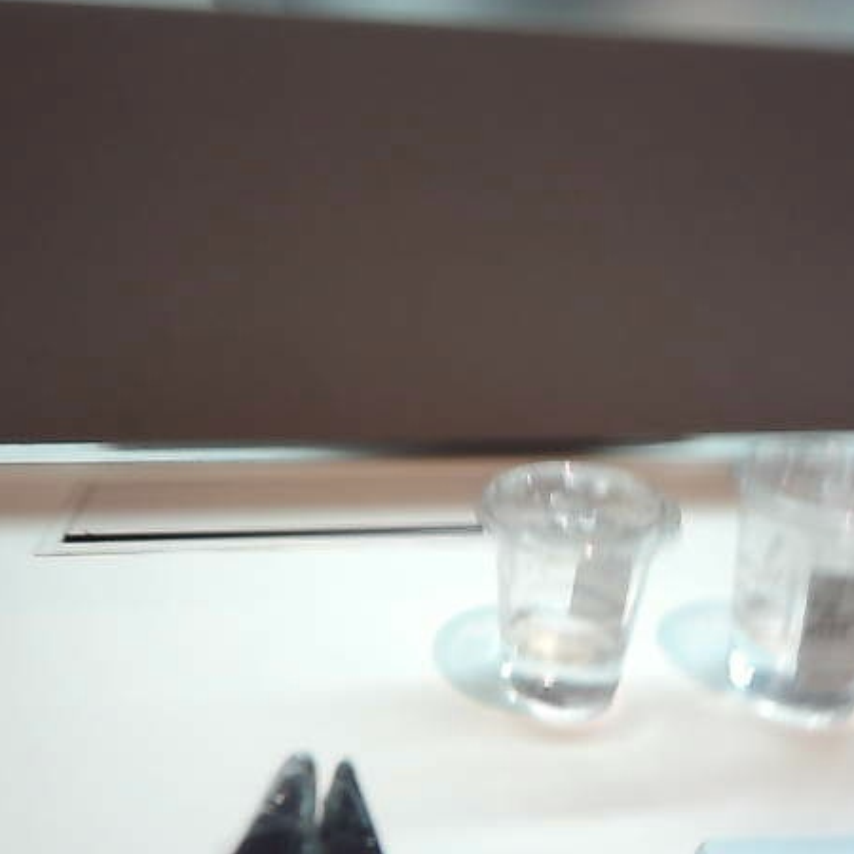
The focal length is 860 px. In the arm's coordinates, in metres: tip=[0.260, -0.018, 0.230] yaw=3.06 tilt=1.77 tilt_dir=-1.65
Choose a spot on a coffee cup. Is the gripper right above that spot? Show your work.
Coffee cup: pixel (572, 587)
Going straight down, the gripper lands: below the picture
Offset right in the picture ≈ 0.086 m
Offset up in the picture ≈ 0.290 m
Picture right, in the arm's axes = (cos(yaw), sin(yaw)) = (cos(3.06), sin(3.06)) = (-0.997, 0.082)
Picture up, in the arm's axes = (-sin(yaw), cos(yaw)) = (-0.082, -0.997)
Move = offset right × picture right + offset up × picture up = 0.086 × (-0.997, 0.082) + 0.290 × (-0.082, -0.997) = (-0.110, -0.282) m
Target = tip + move = (0.260, -0.018) + (-0.110, -0.282) = (0.150, -0.300) m
Distance to move = √((-0.110)² + (-0.282)²) = 0.303 m
Lined up (within 0.02 m)? 0.303 ≥ 0.02, so no
